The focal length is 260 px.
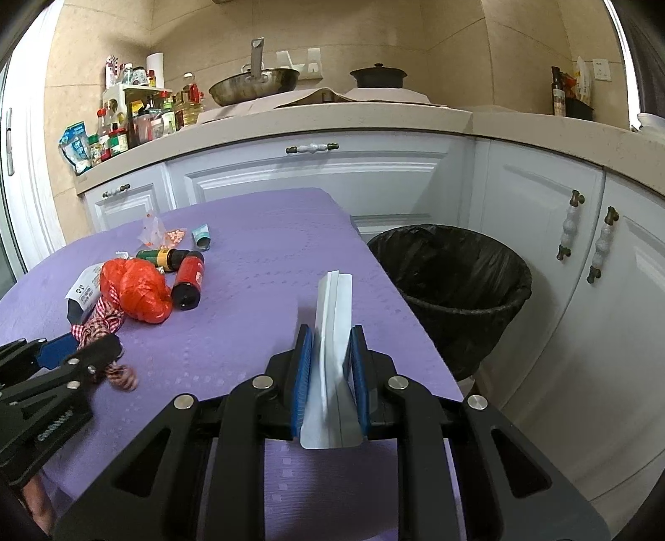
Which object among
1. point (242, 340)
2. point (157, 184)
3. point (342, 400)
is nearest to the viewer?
point (342, 400)

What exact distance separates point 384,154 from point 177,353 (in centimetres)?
57.8

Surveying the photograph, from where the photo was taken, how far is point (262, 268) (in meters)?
0.22

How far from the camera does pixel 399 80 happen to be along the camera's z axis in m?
0.66

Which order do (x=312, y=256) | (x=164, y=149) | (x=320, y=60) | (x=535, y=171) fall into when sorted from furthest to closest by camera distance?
(x=320, y=60) > (x=164, y=149) > (x=535, y=171) > (x=312, y=256)

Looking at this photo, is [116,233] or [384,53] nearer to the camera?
[116,233]

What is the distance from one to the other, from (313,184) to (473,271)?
0.41 m

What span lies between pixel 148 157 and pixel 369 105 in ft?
1.86

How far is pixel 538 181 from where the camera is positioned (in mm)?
348

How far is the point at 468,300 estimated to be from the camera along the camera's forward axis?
1.414 ft

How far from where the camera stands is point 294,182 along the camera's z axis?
1.927ft

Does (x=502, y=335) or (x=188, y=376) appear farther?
(x=502, y=335)

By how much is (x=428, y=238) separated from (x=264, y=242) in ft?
1.10

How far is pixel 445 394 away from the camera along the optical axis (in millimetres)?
106

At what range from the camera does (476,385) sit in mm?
617

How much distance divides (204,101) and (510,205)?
1.22 m

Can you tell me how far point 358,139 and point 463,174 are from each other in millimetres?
291

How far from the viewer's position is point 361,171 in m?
0.58

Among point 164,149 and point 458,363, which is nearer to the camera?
point 458,363

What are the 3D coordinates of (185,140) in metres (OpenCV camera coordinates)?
(-0.356, -0.313, 0.495)

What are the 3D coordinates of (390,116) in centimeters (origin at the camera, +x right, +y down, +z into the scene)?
(12.9, -34.2, 49.4)

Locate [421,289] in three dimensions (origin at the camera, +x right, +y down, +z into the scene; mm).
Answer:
(179, 37, 498)

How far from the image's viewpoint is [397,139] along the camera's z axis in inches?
21.08
